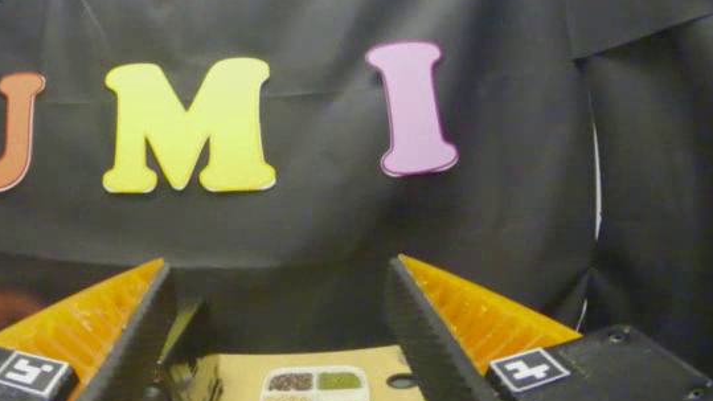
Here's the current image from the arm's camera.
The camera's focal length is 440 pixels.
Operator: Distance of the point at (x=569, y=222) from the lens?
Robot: Estimated at 92.8cm.
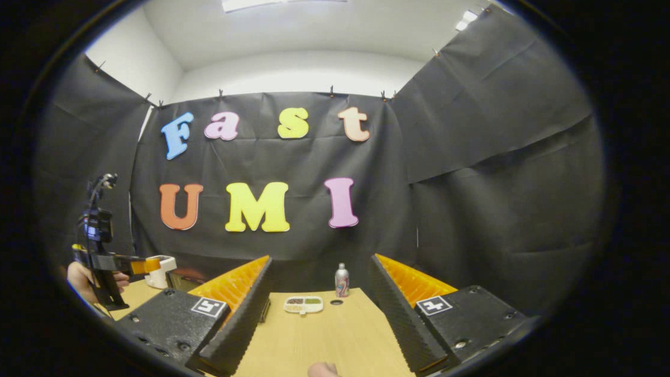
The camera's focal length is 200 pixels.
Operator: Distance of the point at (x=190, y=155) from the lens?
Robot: Estimated at 88.6cm.
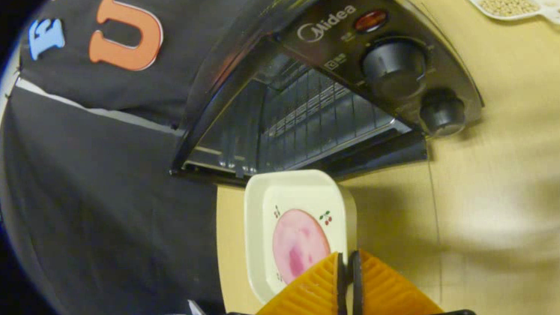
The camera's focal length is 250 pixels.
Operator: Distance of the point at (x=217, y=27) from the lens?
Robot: Estimated at 48.2cm.
